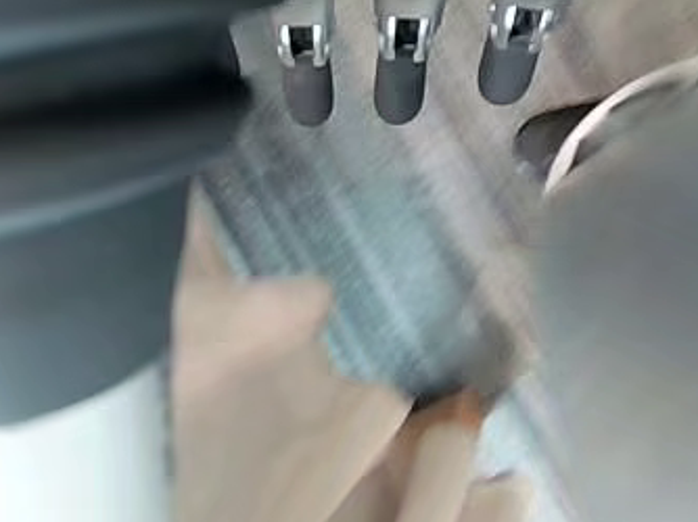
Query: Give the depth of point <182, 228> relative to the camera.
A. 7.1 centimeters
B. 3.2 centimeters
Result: A
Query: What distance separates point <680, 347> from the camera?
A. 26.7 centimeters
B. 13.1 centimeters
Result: B
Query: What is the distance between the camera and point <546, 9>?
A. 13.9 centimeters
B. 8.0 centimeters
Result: A
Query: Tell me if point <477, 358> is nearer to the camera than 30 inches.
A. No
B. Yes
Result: B
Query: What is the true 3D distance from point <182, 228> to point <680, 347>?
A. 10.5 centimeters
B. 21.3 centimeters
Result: A
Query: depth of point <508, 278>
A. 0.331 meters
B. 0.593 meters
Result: B
